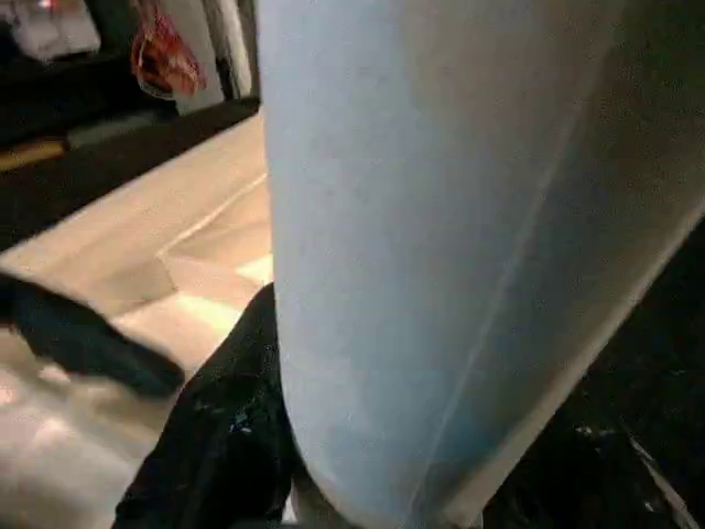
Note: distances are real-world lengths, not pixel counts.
### distance from point 248,405 to point 179,450? Use a full sentence.
In the real scene, point 248,405 and point 179,450 are separated by 1.2 cm, point to point.

### Guess how far point 246,410 is from the lens. Tell me briefly.
The distance from the camera to point 246,410 is 6.9 cm.

### What's the depth to point 208,402? Use a full sentence.
In this image, the depth of point 208,402 is roughly 7.0 cm.

### How far is point 191,449 to point 208,402? Use a full sentence.
The actual distance between point 191,449 and point 208,402 is close to 0.8 cm.

### What depth does the camera see point 191,449 at? Use a full sentence.
The distance between the camera and point 191,449 comes out to 6.4 cm.

### From the camera, how far is point 166,481? Tell me briefly.
Measured from the camera, point 166,481 is 6.1 cm away.

### How far from the camera would you say point 248,405 is? Tell me briefly.
Point 248,405 sits 6.9 cm from the camera.

### the depth at point 179,450? Tell me briefly.
The camera is separated from point 179,450 by 6.4 cm.

